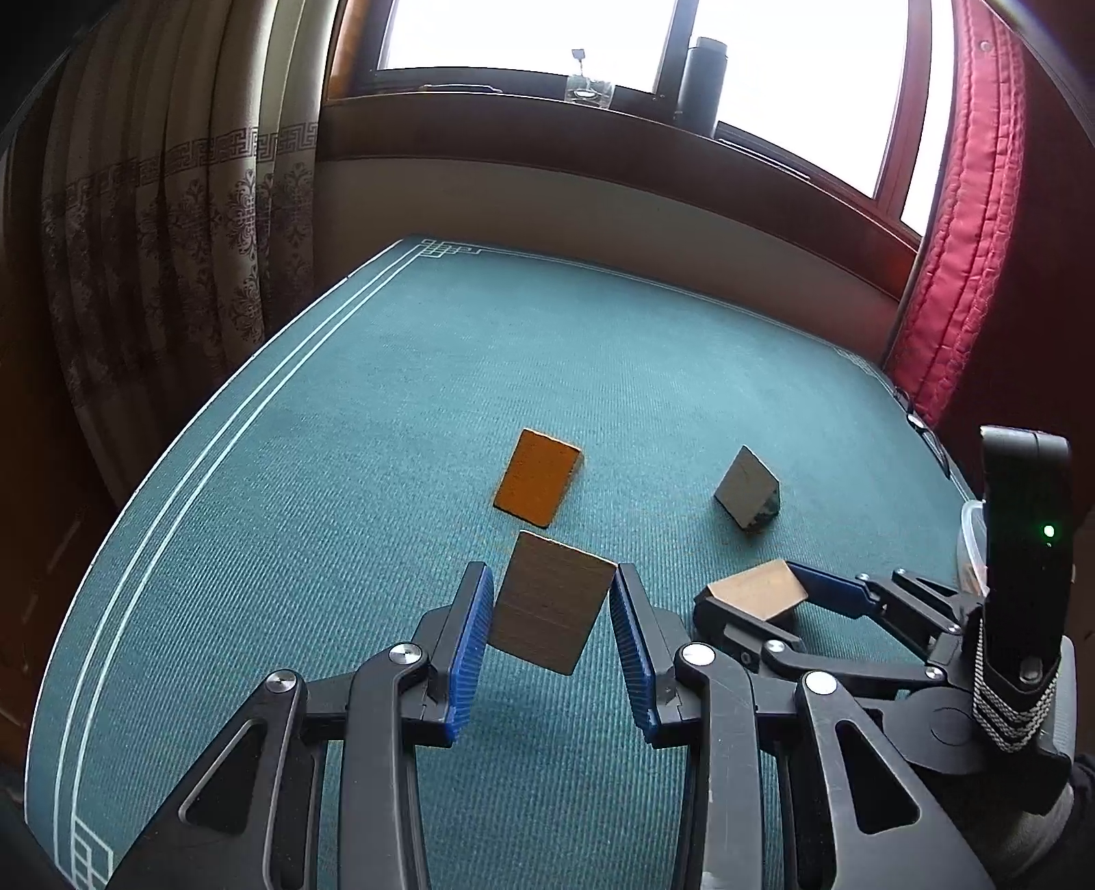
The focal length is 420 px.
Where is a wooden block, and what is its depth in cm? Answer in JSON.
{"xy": [553, 591], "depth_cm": 11.7}
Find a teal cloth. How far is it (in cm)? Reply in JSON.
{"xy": [321, 508], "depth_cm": 18.1}
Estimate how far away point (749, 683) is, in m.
0.067
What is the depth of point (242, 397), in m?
0.222
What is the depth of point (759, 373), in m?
0.387
